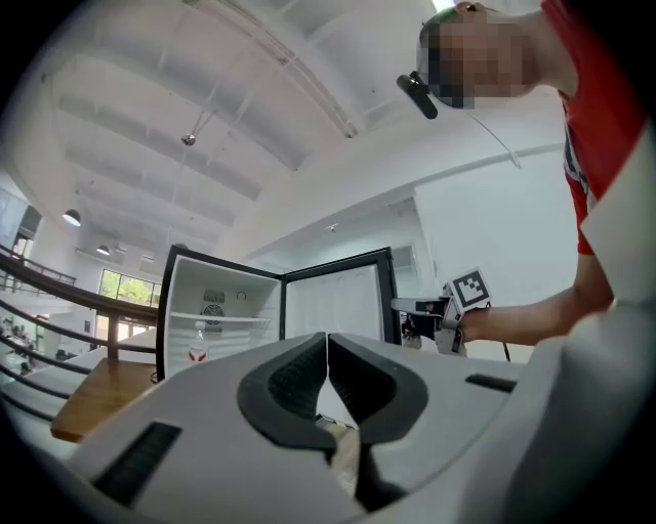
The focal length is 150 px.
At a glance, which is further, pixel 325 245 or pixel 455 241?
pixel 325 245

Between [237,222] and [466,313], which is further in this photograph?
[237,222]

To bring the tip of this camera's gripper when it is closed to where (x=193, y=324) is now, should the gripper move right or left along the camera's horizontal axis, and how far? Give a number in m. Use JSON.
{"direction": "left", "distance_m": 0.501}

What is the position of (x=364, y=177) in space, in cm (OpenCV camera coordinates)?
(42.7, -98.9, 167.2)

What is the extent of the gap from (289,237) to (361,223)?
2.331 metres

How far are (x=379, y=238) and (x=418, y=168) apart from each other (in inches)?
97.05

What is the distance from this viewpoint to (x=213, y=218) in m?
3.964

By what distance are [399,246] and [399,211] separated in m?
0.863

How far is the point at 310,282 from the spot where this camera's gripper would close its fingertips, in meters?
0.450

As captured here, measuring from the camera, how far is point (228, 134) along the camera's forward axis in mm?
1781

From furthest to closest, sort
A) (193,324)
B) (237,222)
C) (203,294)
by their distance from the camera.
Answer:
1. (237,222)
2. (203,294)
3. (193,324)

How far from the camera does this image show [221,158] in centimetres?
245.7

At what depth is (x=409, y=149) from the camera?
1.391 meters

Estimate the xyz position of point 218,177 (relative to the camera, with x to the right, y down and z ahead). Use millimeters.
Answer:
(-2456, -1893, 2819)

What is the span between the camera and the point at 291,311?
578 millimetres

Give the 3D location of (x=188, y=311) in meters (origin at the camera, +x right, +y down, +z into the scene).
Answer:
(-0.549, 0.198, 0.471)

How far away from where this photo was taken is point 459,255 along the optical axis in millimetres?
1010

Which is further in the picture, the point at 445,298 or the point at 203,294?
the point at 203,294

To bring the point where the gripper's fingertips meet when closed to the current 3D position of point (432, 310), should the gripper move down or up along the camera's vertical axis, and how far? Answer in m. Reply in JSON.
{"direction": "down", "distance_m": 0.040}

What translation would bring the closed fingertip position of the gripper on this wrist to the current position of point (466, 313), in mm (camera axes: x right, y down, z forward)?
(215, 31, 84)

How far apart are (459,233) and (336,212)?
1.294m

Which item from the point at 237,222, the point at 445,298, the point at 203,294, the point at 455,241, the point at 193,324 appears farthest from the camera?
the point at 237,222

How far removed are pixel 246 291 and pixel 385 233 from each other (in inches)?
139.40

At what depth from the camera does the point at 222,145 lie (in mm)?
2204

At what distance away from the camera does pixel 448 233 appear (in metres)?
1.092

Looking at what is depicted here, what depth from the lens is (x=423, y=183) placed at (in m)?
1.292

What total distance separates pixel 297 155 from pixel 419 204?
243.3 centimetres
